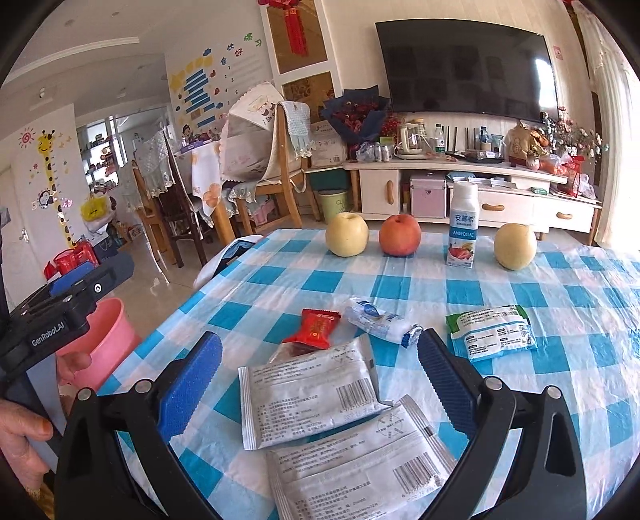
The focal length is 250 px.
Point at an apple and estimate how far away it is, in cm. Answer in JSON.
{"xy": [347, 230], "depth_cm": 42.1}
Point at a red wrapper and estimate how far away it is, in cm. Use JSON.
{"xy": [319, 324], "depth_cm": 28.1}
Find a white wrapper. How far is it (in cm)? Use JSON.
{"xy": [323, 391], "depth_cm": 20.8}
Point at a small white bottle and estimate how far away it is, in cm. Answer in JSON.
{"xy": [465, 206], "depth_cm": 31.7}
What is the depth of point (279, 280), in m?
0.427
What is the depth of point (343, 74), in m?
1.365
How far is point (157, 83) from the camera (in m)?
2.513
